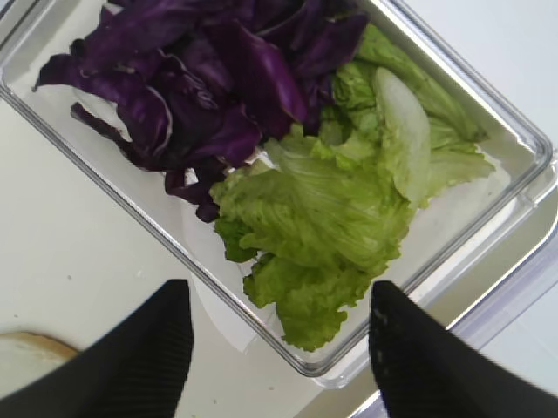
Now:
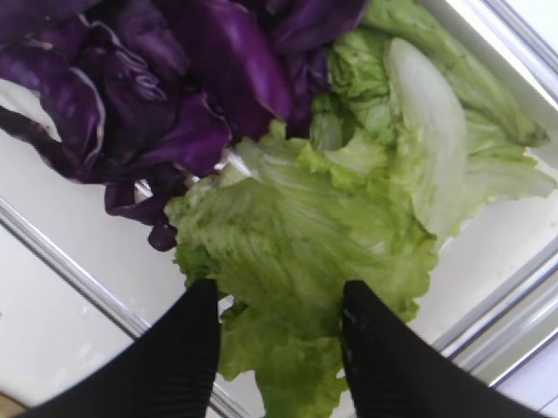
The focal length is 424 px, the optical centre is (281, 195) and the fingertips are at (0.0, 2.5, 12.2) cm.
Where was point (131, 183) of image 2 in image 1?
[182, 172]
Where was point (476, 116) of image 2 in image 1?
[437, 121]
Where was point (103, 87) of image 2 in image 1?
[168, 100]
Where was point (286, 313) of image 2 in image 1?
[302, 261]
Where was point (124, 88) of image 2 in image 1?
[186, 100]
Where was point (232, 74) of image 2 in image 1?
[265, 91]
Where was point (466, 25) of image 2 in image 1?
[427, 58]
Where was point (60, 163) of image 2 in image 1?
[133, 156]
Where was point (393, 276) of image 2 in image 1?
[382, 229]
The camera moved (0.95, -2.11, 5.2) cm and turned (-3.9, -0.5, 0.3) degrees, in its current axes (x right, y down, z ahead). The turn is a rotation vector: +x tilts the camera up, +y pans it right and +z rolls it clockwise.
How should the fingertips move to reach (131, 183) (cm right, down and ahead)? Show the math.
Match in image 1: (182, 172)
Lens distortion: small
With the camera's turn undone = (182, 172) rotated by (3.9, 0.5, -0.3) degrees = (185, 143)
Parallax in x = 185 - 131 = 54 px
Pixels from centre = 185 - 281 = -96 px
Depth = (focal length * move right - pixels from centre * move ahead) / parallax = (424 * 0.95 - (-96) * 5.2) / 54 = (402.8 - (-499.2)) / 54 = 902 / 54 = 16.7 cm
Right of the camera = (x - centre x) * depth / focal length = (131 - 281) * 16.7 / 424 = -5.9 cm
Down from the camera = (y - centre y) * depth / focal length = (183 - 195) * 16.7 / 424 = -0.5 cm
From the fingertips = (right, down, depth) - fingertips = (-5.9, -0.5, 16.7) - (0.0, 2.5, 12.2) = (-5.9, -3.0, 4.5) cm
Is that point where the fingertips would close? no
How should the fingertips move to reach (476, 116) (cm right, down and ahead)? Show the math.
Match in image 1: (437, 121)
Lens distortion: small
With the camera's turn undone = (437, 121) rotated by (3.9, 0.5, -0.3) degrees = (443, 90)
Parallax in x = 443 - 476 = -33 px
Pixels from centre = 443 - 281 = 162 px
Depth = (focal length * move right - pixels from centre * move ahead) / parallax = (424 * 0.95 - 162 * 5.2) / (-33) = (402.8 - 842.4) / (-33) = -439.6 / (-33) = 13.3 cm
Right of the camera = (x - centre x) * depth / focal length = (476 - 281) * 13.3 / 424 = 6.1 cm
Down from the camera = (y - centre y) * depth / focal length = (116 - 195) * 13.3 / 424 = -2.5 cm
From the fingertips = (right, down, depth) - fingertips = (6.1, -2.5, 13.3) - (0.0, 2.5, 12.2) = (6.1, -5.0, 1.1) cm
Is that point where the fingertips would close? no
